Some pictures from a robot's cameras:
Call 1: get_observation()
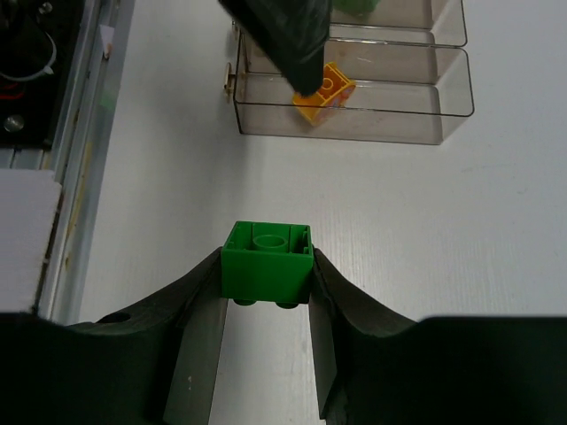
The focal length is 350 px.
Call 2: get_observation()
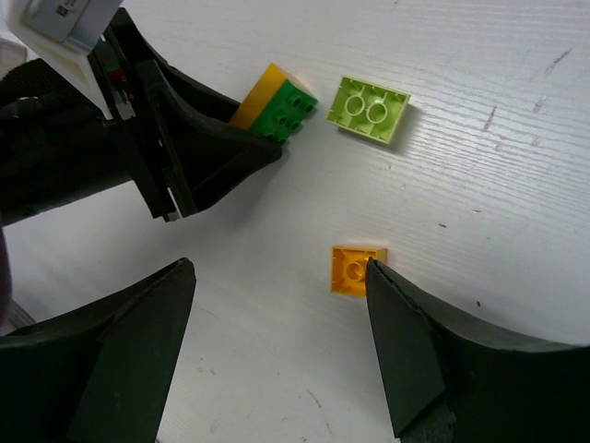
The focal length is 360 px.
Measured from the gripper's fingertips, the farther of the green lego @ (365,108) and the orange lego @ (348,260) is the green lego.
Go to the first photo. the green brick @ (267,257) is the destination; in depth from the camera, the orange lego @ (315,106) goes closer
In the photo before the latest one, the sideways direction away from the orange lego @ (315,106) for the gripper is left.
